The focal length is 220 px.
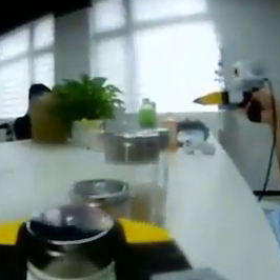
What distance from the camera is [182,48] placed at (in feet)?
8.037

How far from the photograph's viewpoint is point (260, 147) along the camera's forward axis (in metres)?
2.241

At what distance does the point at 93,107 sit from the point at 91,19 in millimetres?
2357

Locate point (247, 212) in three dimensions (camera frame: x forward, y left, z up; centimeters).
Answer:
(29.4, -17.1, -10.7)

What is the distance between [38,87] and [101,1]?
1898 millimetres

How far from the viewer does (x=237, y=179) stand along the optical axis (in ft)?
1.524

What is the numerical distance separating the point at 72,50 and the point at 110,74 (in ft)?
2.440

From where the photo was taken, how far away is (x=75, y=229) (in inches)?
3.65

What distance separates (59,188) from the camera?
397 millimetres

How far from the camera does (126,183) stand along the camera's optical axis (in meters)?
0.165

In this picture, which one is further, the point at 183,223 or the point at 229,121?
the point at 229,121

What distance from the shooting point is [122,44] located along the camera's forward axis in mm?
2674

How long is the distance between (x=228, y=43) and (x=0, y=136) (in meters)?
3.275

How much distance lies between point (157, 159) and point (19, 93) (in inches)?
149.91

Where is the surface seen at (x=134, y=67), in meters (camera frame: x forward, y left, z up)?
(2.665, 0.044, 0.907)

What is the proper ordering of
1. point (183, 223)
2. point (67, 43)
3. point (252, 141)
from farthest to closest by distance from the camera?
point (67, 43) → point (252, 141) → point (183, 223)

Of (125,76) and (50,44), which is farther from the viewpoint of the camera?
(50,44)

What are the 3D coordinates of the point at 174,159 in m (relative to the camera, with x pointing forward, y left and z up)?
(0.716, -0.114, -0.063)

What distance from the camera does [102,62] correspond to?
9.138ft

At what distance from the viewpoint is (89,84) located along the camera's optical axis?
3.490 ft

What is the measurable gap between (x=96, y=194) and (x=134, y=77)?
2663 millimetres

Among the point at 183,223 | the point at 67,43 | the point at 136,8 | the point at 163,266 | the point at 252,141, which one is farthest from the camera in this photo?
the point at 67,43

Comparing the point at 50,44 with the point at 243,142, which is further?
the point at 50,44
